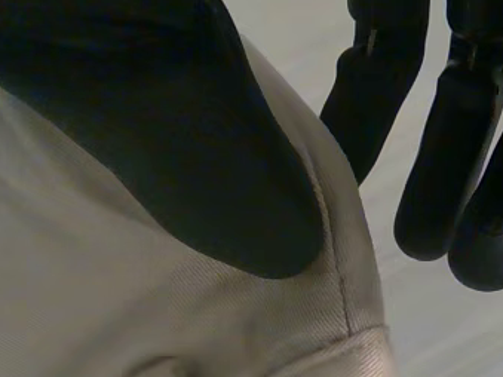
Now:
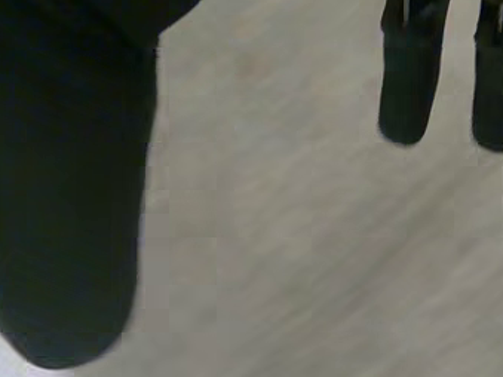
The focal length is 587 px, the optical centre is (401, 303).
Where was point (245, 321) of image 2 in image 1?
[376, 236]
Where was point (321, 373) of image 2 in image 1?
[442, 305]
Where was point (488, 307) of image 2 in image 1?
out of view
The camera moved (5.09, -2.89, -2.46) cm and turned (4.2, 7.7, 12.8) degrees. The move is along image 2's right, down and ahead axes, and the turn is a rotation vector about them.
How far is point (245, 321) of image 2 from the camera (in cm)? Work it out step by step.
Match in image 1: (376, 236)
Lens distortion: small
Without the rotation = (376, 236) rotated by (-4.2, -7.7, -12.8) degrees = (287, 294)
Parallax in x = 287 − 245 = 42 px
Pixels from centre = 287 − 401 = -114 px
Depth = (focal length × move right − pixels from centre × move ahead) / parallax = (587 × 5.09 − (-114) × (-2.46)) / 42 = (2987.83 − 280.44) / 42 = 2707.39 / 42 = 64.5 cm
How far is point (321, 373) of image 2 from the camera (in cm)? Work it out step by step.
Match in image 1: (442, 305)
Lens distortion: small
Without the rotation = (442, 305) rotated by (-4.2, -7.7, -12.8) degrees = (368, 347)
Parallax in x = 368 − 321 = 47 px
Pixels from centre = 368 − 401 = -33 px
Depth = (focal length × move right − pixels from centre × move ahead) / parallax = (587 × 5.09 − (-33) × (-2.46)) / 47 = (2987.83 − 81.18) / 47 = 2906.65 / 47 = 61.8 cm
